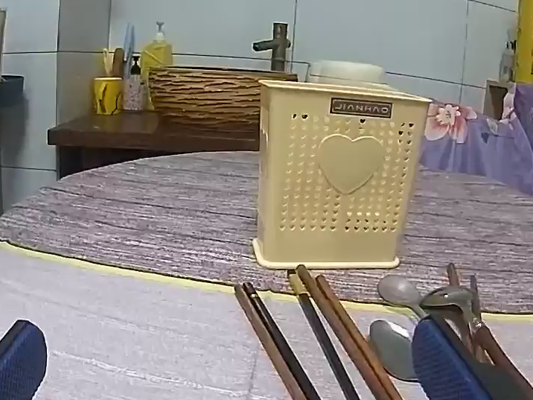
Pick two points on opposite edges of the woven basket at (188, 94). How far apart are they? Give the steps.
Real size ~ 13.6 cm
Opposite edges: (221, 127), (223, 68)
Size in the image = sqrt((223 - 221)**2 + (127 - 68)**2) = 59 px
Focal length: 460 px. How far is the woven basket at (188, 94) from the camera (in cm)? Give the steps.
Distance = focal length * real size / size in the image = 460 * 13.6 / 59 = 106.0 cm
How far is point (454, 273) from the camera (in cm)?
38.1
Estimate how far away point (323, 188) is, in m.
0.373
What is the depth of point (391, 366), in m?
0.253
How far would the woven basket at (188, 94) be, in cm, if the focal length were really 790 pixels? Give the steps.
Distance = focal length * real size / size in the image = 790 * 13.6 / 59 = 182.1 cm
